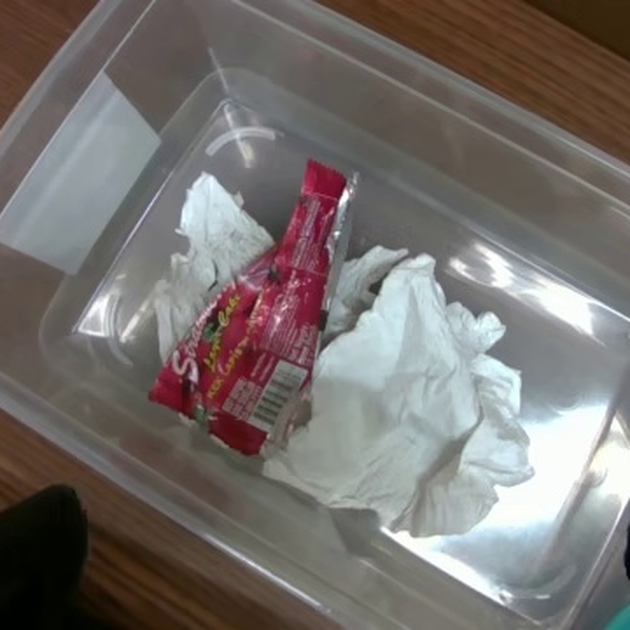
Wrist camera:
Prompt: In this image, how far are the gripper's fingertips from the red snack wrapper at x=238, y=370 (centimetres)?
Response: 17.8 cm

